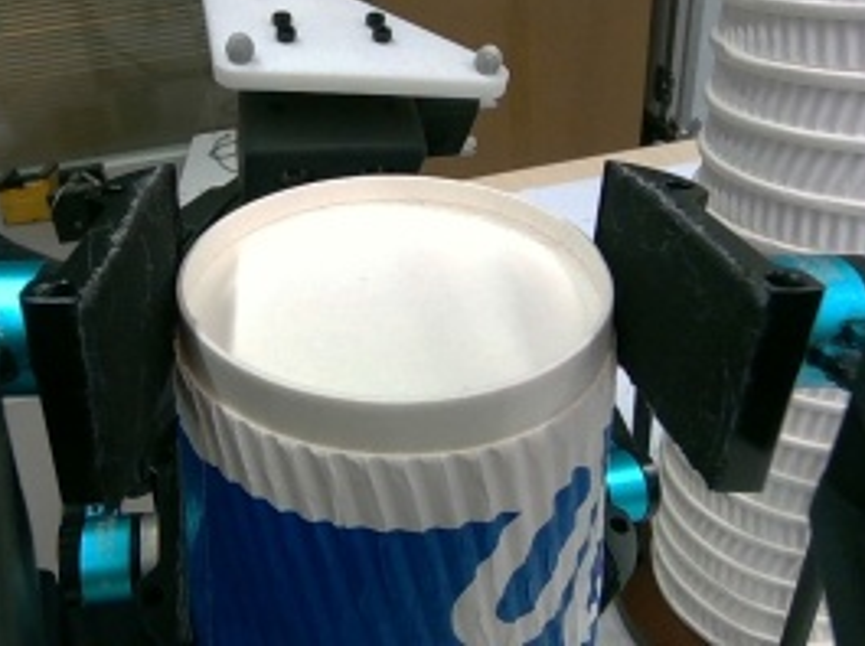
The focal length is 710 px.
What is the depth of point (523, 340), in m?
0.083
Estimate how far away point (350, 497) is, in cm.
7.7
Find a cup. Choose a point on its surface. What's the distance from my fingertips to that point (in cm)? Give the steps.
Where the fingertips would meet: pixel (389, 294), depth ≈ 11.2 cm
Cup: pixel (383, 353), depth ≈ 8.2 cm
Forward = object depth - fingertip depth = 8.2 - 11.2 = -3.0 cm
Right of the fingertips ≈ -0.3 cm
Down from the fingertips ≈ 0.5 cm
Straight-line distance = √(forward² + right² + down²) = √((-3.0)² + (-0.3)² + 0.5²) = 3.1 cm
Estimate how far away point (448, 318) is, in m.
0.087
